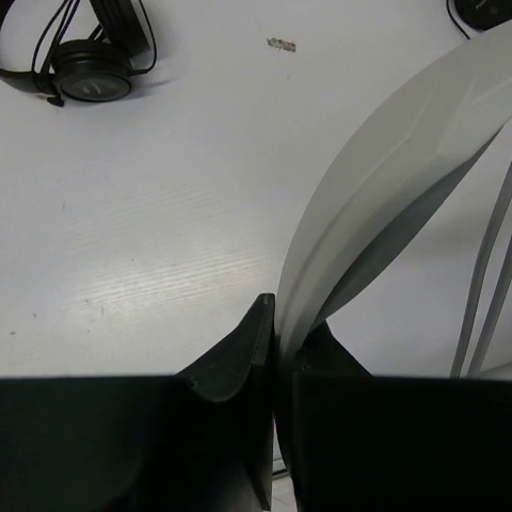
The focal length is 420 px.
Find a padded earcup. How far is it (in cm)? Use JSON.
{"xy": [116, 15], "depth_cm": 36.9}
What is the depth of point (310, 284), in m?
0.089
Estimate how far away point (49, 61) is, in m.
0.368
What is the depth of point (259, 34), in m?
0.439
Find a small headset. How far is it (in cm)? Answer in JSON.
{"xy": [92, 68], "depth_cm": 37.0}
